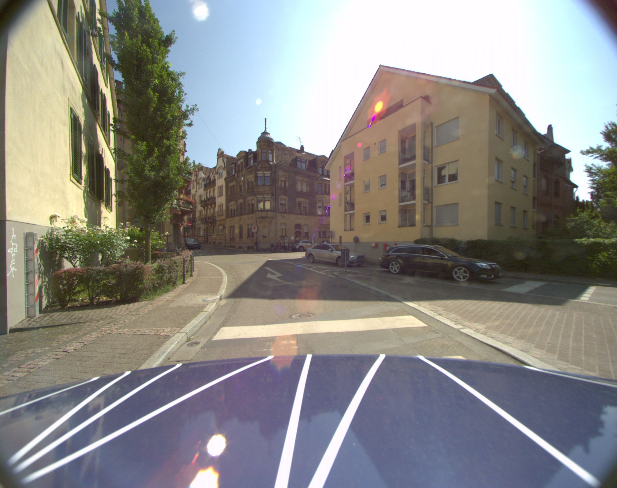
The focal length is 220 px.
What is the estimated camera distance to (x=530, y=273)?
10314 millimetres

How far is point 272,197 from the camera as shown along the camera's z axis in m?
29.0

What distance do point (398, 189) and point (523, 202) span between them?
10143mm

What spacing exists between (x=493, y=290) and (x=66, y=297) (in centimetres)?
1167

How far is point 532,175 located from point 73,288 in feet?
93.1

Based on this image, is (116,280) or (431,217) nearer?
(116,280)

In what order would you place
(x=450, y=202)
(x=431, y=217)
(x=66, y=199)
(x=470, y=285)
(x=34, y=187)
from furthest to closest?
(x=431, y=217)
(x=450, y=202)
(x=470, y=285)
(x=66, y=199)
(x=34, y=187)

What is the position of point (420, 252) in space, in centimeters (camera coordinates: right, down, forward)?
(499, 28, 976)

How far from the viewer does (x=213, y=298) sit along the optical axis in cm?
616

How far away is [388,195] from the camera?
16.7m

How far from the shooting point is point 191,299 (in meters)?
5.96

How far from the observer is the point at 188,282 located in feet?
26.9

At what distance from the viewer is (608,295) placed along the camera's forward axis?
22.5ft

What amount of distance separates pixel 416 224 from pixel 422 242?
5.40 ft

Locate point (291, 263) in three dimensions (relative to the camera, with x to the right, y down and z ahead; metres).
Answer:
(-1.41, 1.25, 16.25)

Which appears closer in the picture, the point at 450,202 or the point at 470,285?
the point at 470,285

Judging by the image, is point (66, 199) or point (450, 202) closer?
point (66, 199)

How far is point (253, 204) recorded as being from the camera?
31.7m

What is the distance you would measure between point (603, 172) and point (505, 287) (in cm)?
1482

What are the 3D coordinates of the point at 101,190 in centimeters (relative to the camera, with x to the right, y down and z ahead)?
(-869, -231, 904)

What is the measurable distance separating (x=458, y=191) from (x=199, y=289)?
15.6 metres

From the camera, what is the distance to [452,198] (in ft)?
46.7

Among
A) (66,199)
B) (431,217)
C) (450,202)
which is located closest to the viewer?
(66,199)
